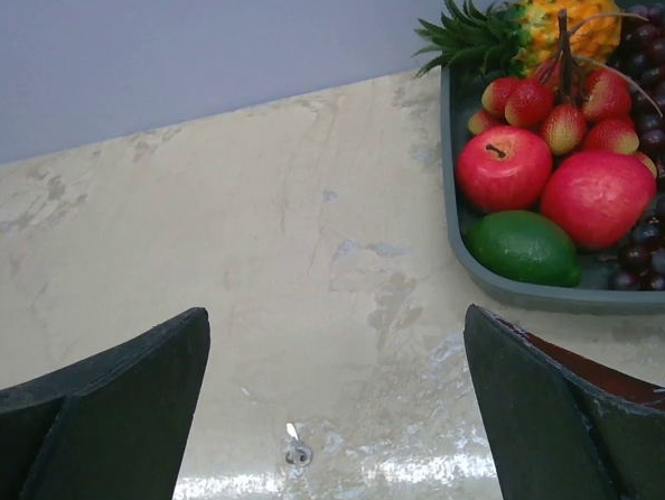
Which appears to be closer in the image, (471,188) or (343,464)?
(343,464)

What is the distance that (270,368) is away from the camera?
0.38 metres

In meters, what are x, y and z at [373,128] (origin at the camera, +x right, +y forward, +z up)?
(0.047, 0.512, 0.140)

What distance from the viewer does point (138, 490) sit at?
95mm

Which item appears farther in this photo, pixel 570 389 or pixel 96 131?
pixel 96 131

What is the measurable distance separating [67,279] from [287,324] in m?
0.27

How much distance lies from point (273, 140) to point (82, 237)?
25.5 centimetres

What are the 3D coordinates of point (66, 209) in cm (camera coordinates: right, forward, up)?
(-33.5, 55.7, 5.1)

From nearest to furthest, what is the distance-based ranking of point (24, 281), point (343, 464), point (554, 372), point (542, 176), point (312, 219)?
1. point (554, 372)
2. point (343, 464)
3. point (542, 176)
4. point (312, 219)
5. point (24, 281)

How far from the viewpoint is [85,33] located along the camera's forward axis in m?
0.50

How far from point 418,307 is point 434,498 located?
14.7 centimetres

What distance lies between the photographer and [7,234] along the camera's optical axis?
556mm

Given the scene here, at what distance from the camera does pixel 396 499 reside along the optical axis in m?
0.30

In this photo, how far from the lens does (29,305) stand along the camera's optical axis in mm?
483

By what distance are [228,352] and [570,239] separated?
297 mm

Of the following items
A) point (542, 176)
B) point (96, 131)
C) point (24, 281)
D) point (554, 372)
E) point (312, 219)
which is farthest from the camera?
point (96, 131)

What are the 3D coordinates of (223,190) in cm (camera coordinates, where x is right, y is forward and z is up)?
(-12.6, 51.3, 6.9)

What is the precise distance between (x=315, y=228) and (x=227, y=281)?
103mm

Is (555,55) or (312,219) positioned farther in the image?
(312,219)

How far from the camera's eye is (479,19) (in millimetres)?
439

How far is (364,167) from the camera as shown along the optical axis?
483 millimetres

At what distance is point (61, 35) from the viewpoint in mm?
504

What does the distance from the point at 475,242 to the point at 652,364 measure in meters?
0.16
